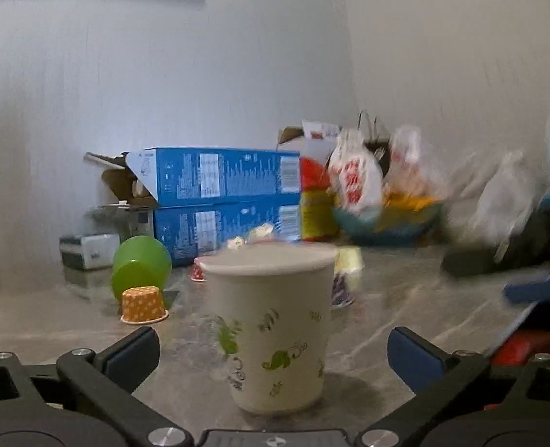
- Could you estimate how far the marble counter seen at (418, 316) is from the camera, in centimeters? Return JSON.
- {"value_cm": 29.9}
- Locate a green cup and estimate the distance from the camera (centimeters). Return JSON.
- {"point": [140, 264], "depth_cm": 35.8}
